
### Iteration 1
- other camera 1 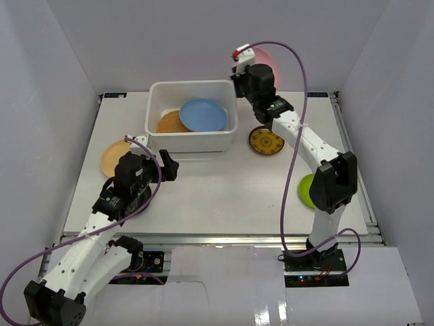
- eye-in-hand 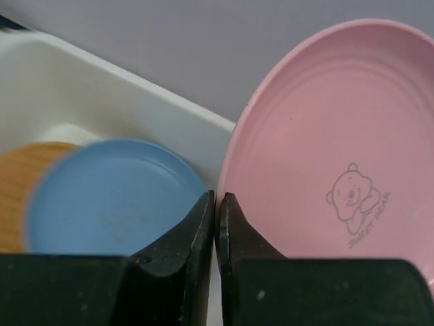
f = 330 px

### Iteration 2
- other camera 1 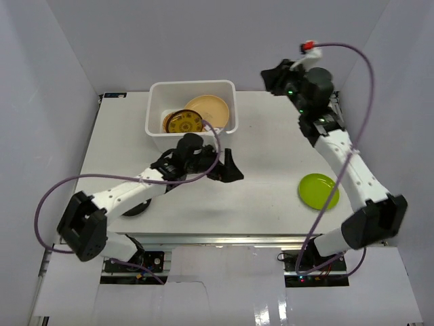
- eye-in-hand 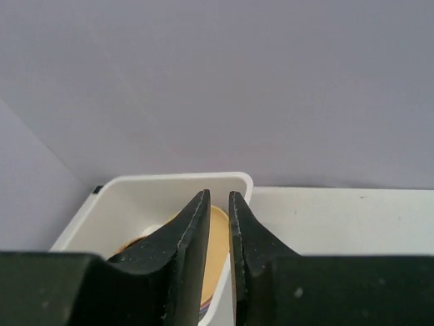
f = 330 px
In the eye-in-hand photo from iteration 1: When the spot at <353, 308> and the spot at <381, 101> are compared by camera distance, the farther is the spot at <381, 101>.
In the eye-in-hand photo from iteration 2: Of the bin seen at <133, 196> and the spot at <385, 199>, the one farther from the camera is the bin seen at <133, 196>.
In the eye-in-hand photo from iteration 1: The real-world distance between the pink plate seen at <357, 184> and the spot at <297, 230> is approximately 0.047 m.
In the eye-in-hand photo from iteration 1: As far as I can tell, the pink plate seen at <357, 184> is 0.186 m from the camera.
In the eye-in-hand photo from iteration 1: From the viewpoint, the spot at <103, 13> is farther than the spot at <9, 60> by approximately 0.090 m.
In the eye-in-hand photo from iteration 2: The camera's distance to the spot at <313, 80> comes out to 0.514 m.
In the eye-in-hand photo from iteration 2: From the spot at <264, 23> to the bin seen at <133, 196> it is 0.442 m.
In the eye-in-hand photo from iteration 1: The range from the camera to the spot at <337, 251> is 0.186 m.
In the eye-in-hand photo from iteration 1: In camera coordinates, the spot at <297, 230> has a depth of 0.174 m.
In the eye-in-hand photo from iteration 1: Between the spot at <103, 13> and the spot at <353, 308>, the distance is 0.533 m.
